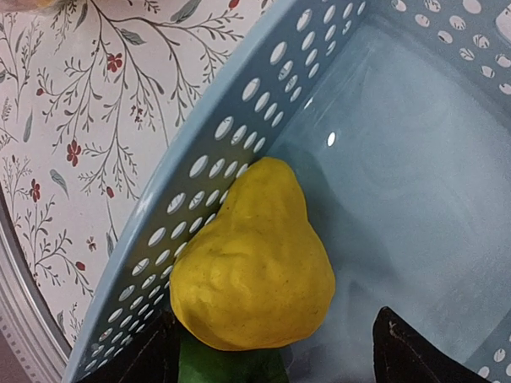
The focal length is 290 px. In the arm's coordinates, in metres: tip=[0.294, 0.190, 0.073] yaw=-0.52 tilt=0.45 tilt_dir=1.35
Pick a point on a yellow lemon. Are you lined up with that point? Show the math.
Yellow lemon: pixel (252, 265)
Going straight down, the gripper lands at: (276, 322)
Offset right in the image ≈ -0.008 m
Offset up in the image ≈ 0.022 m
Image right, in the arm's axes = (cos(yaw), sin(yaw)) = (cos(-0.52), sin(-0.52)) = (0.868, -0.497)
Image up, in the arm's axes = (-sin(yaw), cos(yaw)) = (0.497, 0.868)
Move = offset right × image right + offset up × image up = -0.008 × (0.868, -0.497) + 0.022 × (0.497, 0.868) = (0.004, 0.023) m
New position = tip + move = (0.294, 0.190) + (0.004, 0.023) = (0.298, 0.213) m
Length of the move = √(0.004² + 0.023²) = 0.023 m
Lined up (within 0.02 m)? 0.023 ≥ 0.02, so no
